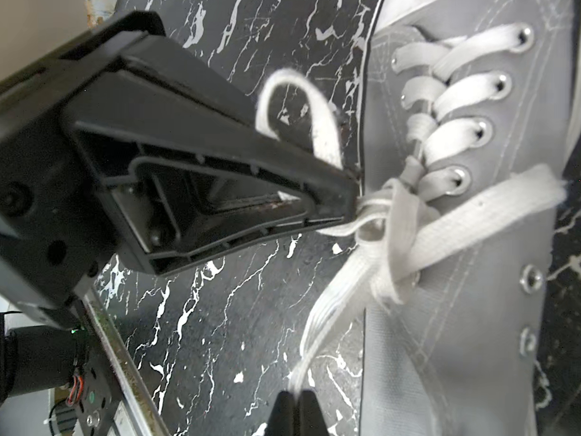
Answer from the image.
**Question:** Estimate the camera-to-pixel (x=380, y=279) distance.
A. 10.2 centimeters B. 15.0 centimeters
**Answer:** A. 10.2 centimeters

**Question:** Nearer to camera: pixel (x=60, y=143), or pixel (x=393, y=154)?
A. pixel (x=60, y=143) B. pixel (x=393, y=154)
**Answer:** A. pixel (x=60, y=143)

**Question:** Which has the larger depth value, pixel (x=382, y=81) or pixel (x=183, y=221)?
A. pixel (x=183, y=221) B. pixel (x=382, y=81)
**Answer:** B. pixel (x=382, y=81)

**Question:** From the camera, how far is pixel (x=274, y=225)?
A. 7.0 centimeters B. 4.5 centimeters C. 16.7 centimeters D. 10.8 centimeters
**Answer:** D. 10.8 centimeters

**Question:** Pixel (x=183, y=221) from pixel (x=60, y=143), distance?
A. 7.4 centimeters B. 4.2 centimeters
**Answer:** B. 4.2 centimeters

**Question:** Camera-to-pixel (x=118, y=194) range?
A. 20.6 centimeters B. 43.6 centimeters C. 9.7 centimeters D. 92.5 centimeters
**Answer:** C. 9.7 centimeters

